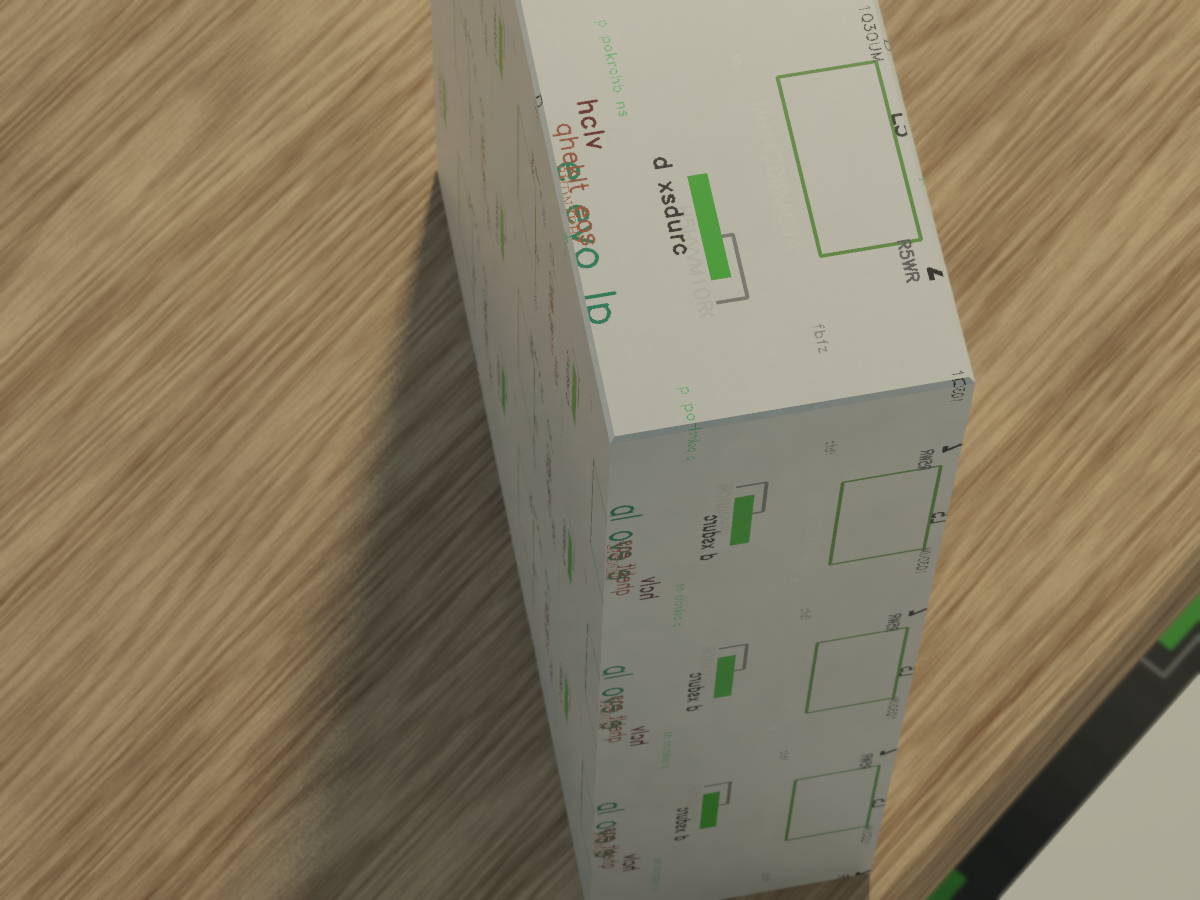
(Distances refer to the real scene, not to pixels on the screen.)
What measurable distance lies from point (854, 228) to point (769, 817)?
17.1 centimetres

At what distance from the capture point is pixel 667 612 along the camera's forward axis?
2.247 feet

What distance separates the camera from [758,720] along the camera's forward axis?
735 millimetres

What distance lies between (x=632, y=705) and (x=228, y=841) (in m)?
0.130

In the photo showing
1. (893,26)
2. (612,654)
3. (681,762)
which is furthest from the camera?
(893,26)

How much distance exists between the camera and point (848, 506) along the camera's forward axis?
0.661m

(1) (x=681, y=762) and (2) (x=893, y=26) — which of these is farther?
(2) (x=893, y=26)

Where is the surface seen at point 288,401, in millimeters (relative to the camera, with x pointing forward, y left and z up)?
(859, 61, 10)

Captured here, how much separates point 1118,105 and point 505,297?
0.180 metres

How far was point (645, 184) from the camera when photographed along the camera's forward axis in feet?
2.106

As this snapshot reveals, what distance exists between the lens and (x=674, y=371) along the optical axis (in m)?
0.629

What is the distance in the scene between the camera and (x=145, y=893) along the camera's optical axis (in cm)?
81.5

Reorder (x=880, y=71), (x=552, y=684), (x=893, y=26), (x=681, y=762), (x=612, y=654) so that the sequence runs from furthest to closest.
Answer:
(x=893, y=26) > (x=552, y=684) > (x=681, y=762) > (x=612, y=654) > (x=880, y=71)

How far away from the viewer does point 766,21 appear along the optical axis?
65.4 cm

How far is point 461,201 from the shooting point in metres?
0.829

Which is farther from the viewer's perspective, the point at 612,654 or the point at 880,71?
the point at 612,654

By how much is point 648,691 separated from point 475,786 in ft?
0.387

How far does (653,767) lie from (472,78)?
0.403ft

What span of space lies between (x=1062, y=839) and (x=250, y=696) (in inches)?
11.82

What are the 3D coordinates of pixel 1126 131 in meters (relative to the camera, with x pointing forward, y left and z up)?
(0.888, -0.107, 0.065)

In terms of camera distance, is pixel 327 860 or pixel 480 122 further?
pixel 327 860

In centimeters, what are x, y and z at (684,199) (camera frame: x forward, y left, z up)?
(64.1, -1.2, 3.7)

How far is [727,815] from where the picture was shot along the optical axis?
77.4 cm
